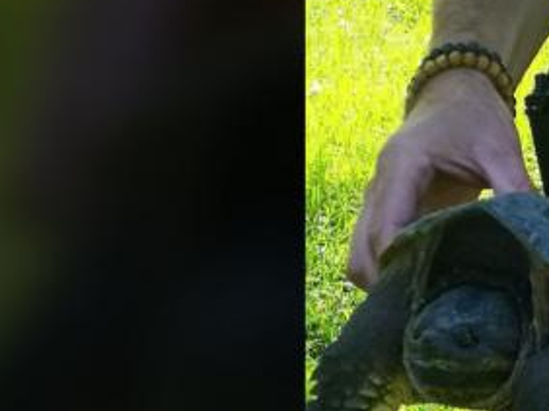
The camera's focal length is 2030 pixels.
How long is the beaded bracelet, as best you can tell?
~0.2 feet
